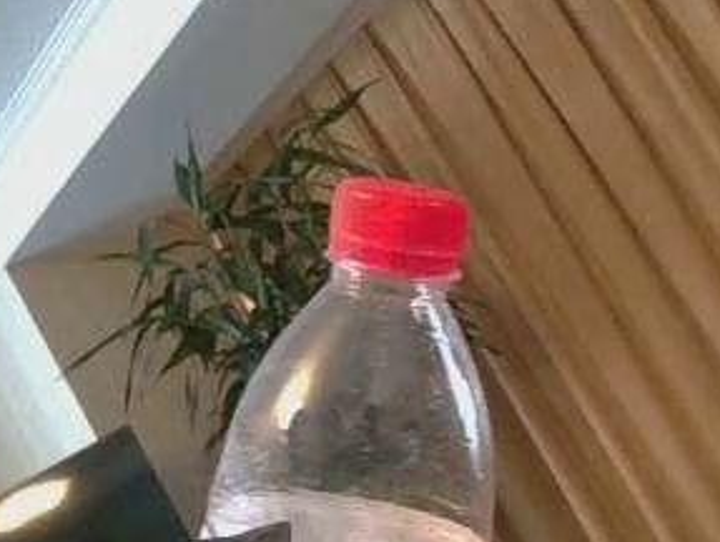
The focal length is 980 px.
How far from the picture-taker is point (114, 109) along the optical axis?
2.530m

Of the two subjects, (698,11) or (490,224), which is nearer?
(698,11)

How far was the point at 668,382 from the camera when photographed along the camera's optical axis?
255.2 centimetres

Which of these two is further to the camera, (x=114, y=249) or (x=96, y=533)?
(x=114, y=249)

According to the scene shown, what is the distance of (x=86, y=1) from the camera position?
245.2 cm

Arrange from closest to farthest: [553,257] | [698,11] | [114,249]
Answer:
1. [698,11]
2. [553,257]
3. [114,249]

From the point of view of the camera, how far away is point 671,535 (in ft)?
8.552

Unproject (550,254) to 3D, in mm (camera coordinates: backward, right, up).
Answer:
(-2706, 534, 45)

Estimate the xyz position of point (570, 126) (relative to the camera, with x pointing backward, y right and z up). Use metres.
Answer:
(-2.596, 0.564, 0.385)

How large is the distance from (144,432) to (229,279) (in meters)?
0.776

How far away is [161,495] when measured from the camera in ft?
8.550

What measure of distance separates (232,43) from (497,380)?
116.2 cm

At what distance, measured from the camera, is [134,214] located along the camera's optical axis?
321.0 cm

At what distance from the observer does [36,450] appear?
3.067 meters

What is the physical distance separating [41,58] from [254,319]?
0.880 metres

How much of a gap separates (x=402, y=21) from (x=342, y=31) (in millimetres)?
177

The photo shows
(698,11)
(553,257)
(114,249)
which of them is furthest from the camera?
(114,249)

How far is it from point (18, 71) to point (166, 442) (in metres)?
1.124

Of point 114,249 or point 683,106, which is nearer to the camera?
point 683,106

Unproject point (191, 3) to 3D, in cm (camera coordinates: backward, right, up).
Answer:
(-227.8, -36.8, 59.5)

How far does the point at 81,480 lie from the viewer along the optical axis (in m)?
2.583

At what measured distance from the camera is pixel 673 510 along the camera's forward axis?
8.526 ft

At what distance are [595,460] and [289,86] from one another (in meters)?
1.449
